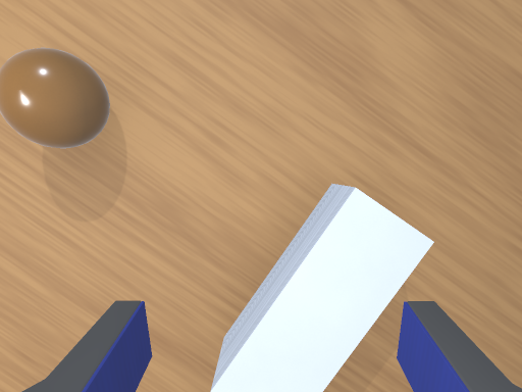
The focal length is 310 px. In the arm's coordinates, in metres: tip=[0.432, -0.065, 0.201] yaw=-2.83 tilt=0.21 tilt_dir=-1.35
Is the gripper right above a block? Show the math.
Block: pixel (320, 296)
Spot straight below the gripper: (268, 249)
Gap right in the picture ≈ 0.027 m
Gap up in the picture ≈ -0.011 m
Picture right, in the arm's axes = (cos(yaw), sin(yaw)) = (cos(-2.83), sin(-2.83)) = (-0.952, -0.307)
Picture up, in the arm's axes = (-sin(yaw), cos(yaw)) = (0.307, -0.952)
Move = gap right · picture right + gap up · picture up = 0.027 · (-0.952, -0.307) + (-0.011) · (0.307, -0.952) = (-0.029, 0.002) m
Target = tip + move = (0.432, -0.065) + (-0.029, 0.002) = (0.403, -0.063) m
Length of the move = √((-0.029)² + 0.002²) = 0.029 m
Lined up (within 0.02 m)? 0.029 ≥ 0.02, so no
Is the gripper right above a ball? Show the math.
Ball: pixel (53, 98)
Spot straight below the gripper: (268, 249)
Gap right in the picture ≈ -0.111 m
Gap up in the picture ≈ 0.095 m
Picture right, in the arm's axes = (cos(yaw), sin(yaw)) = (cos(-2.83), sin(-2.83)) = (-0.952, -0.307)
Picture up, in the arm's axes = (-sin(yaw), cos(yaw)) = (0.307, -0.952)
Move = gap right · picture right + gap up · picture up = -0.111 · (-0.952, -0.307) + 0.095 · (0.307, -0.952) = (0.135, -0.056) m
Target = tip + move = (0.432, -0.065) + (0.135, -0.056) = (0.567, -0.121) m
Length of the move = √(0.135² + (-0.056)²) = 0.146 m
Lined up (within 0.02 m)? 0.146 ≥ 0.02, so no
